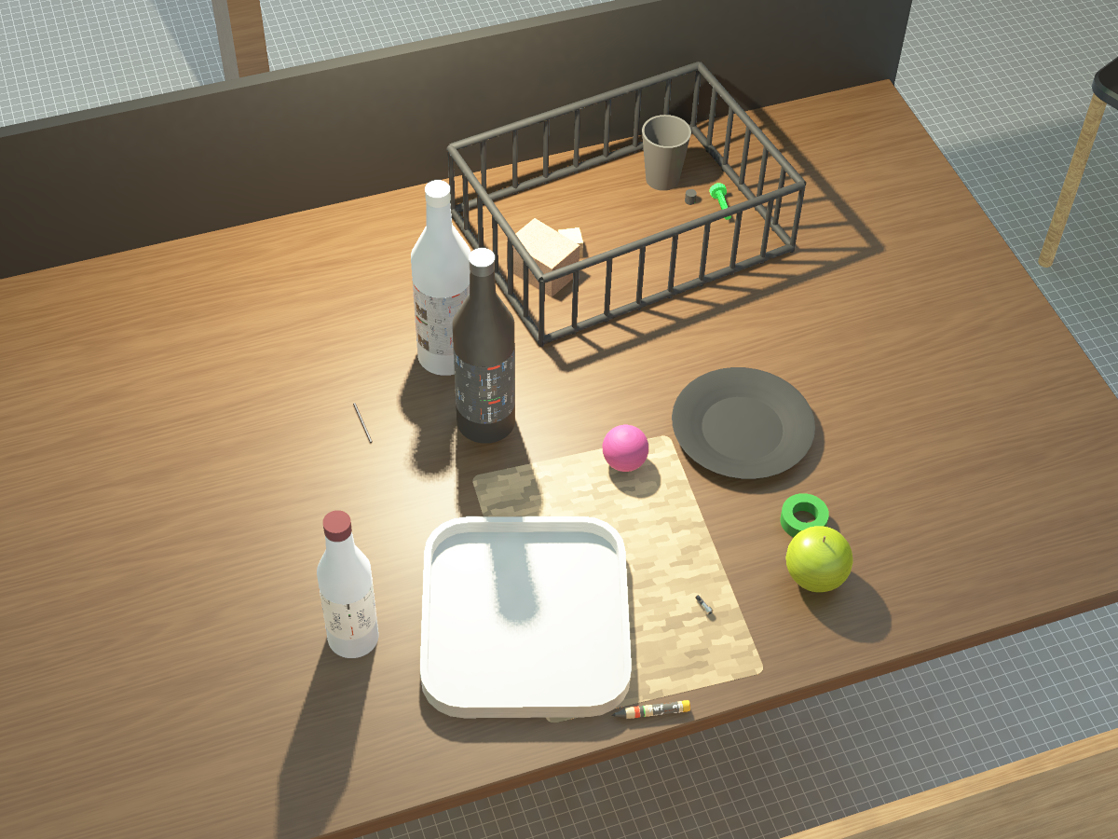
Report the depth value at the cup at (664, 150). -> 2.44m
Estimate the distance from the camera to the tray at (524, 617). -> 2.05m
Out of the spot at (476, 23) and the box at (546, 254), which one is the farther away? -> the spot at (476, 23)
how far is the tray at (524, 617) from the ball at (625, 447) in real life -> 0.25m
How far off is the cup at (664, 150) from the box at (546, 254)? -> 0.25m
